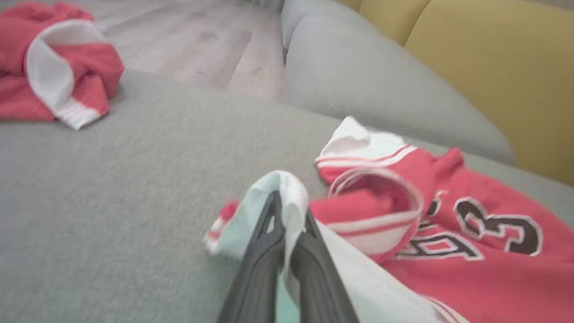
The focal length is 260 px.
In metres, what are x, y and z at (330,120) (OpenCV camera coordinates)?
(0.060, -0.056, 0.363)

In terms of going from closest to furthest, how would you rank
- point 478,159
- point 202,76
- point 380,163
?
point 380,163 → point 478,159 → point 202,76

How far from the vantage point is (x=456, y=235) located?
205mm

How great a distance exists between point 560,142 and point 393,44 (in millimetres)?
800

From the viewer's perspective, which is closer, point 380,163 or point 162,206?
point 162,206

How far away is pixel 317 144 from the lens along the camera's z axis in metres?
0.295

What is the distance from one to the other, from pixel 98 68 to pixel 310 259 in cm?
28.4

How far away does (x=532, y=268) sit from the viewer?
6.67 inches

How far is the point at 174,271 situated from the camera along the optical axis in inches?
5.78

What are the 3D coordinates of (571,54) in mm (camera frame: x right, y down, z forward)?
(708, -270, 624)

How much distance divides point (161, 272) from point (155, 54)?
1413 millimetres

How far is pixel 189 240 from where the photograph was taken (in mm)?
164

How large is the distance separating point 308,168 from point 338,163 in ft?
0.097

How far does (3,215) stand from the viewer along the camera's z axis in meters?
0.147

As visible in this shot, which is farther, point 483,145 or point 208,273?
point 483,145

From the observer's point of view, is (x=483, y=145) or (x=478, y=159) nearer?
(x=478, y=159)

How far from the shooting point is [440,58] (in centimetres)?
112.7

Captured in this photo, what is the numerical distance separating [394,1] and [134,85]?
189.0 cm

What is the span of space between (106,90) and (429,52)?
1350mm

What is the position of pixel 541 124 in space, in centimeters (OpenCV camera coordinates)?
(65.3, -9.5, 65.1)

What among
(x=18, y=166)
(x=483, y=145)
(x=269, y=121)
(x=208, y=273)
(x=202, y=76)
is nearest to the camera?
(x=208, y=273)

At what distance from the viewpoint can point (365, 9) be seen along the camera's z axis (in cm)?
222.9

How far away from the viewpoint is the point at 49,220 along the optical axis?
15.1 cm
